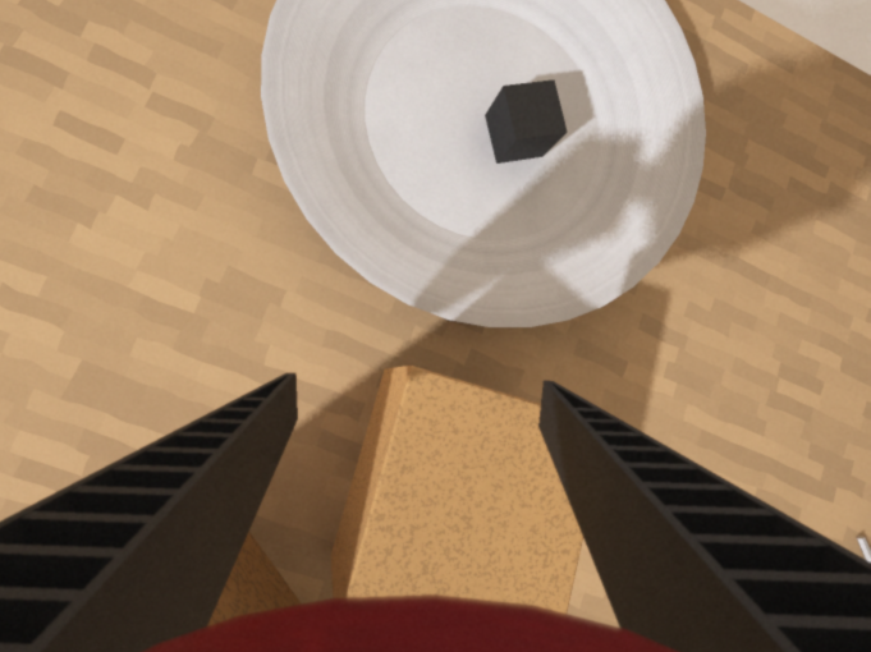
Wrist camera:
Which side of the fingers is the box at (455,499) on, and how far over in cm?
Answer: 1.2 centimeters to the right.
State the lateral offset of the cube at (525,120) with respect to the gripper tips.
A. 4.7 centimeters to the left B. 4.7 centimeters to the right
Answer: B. 4.7 centimeters to the right
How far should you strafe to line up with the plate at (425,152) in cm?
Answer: 0.3 centimeters to the right.
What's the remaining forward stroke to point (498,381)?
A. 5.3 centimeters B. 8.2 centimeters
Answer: B. 8.2 centimeters
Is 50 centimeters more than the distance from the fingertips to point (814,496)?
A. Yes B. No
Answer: A. Yes
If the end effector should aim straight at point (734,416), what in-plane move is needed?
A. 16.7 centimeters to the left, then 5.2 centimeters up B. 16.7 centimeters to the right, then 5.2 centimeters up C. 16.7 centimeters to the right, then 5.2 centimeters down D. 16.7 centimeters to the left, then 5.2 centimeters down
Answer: C. 16.7 centimeters to the right, then 5.2 centimeters down
